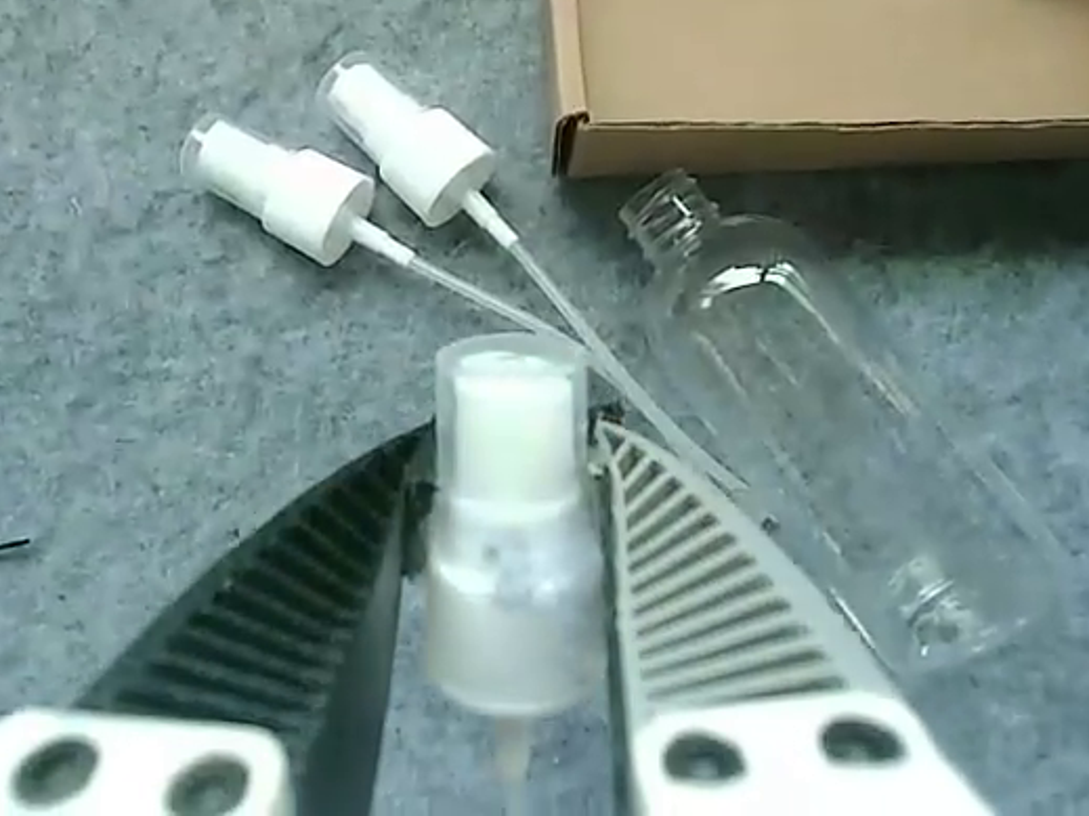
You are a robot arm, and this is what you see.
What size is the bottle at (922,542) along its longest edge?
About 128 mm.
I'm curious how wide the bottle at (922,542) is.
About 44 mm.
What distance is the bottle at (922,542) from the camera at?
About 215 mm.
